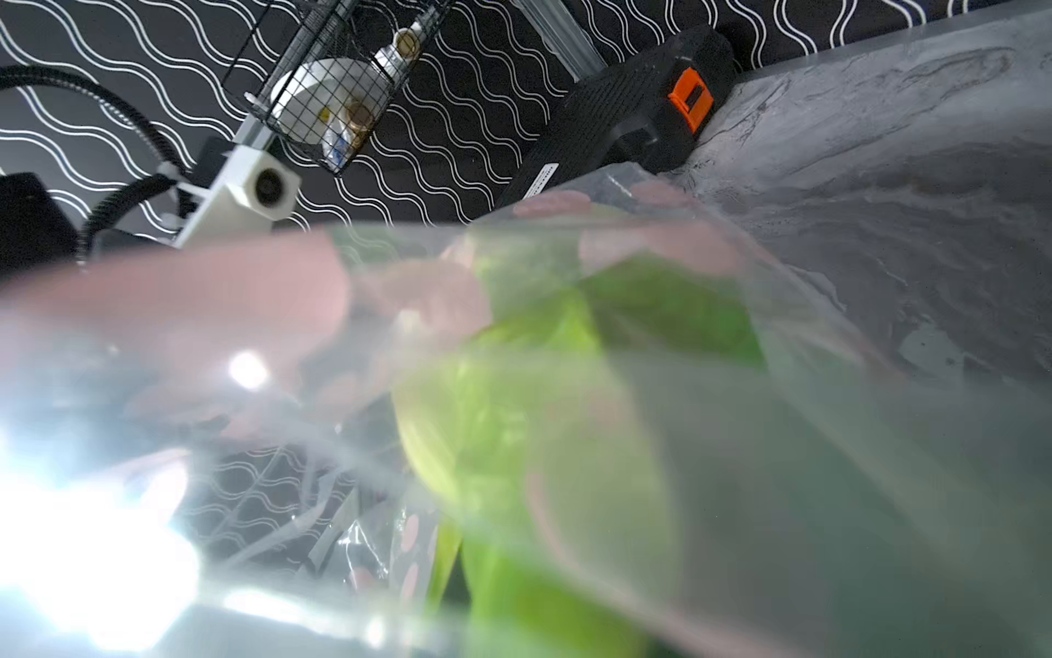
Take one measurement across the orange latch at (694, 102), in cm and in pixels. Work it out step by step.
Physical size ≈ 4.8 cm
Endpoints: (678, 79), (705, 117)
Apparent size = √((705 - 678)² + (117 - 79)²) = 47 px
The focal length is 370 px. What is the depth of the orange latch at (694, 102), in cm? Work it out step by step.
Depth = focal length × physical size / apparent size = 370 × 4.8 / 47 = 37.8 cm
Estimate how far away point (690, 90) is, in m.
0.380
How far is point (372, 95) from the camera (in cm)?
39.9
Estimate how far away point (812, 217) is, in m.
0.276
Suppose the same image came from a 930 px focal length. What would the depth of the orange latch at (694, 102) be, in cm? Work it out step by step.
Depth = focal length × physical size / apparent size = 930 × 4.8 / 47 = 95.0 cm
